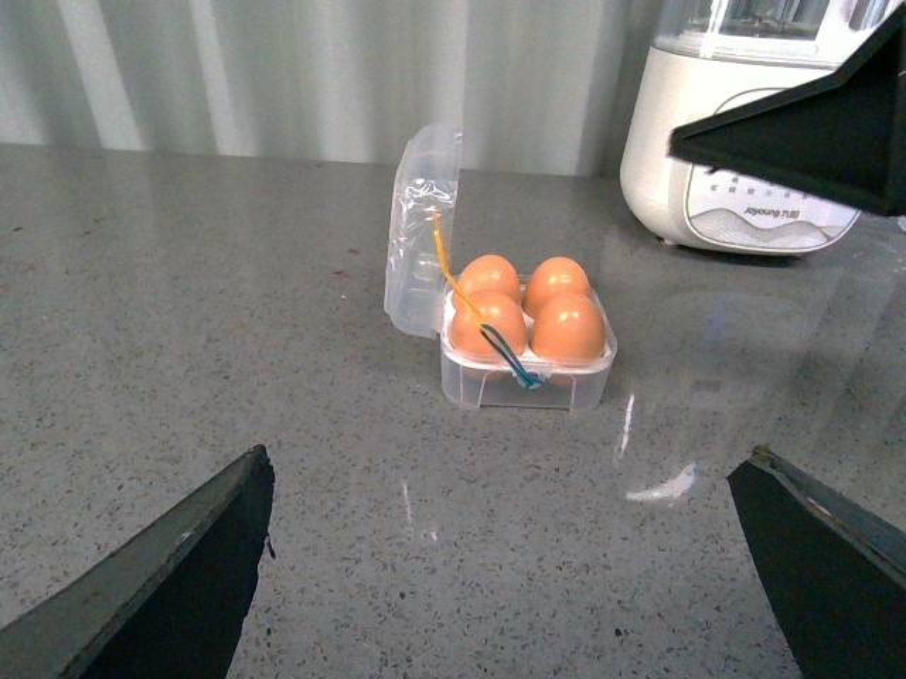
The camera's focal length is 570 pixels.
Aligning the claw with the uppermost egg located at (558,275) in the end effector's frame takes 57 millimeters right and 67 millimeters down.
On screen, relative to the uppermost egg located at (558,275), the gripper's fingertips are lower.
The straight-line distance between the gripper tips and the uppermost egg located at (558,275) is 264 millimeters.
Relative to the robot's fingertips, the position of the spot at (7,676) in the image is lower.
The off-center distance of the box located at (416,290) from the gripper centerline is 27 millimeters left.
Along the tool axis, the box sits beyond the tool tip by 197 millimeters.
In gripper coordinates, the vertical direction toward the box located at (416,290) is down.
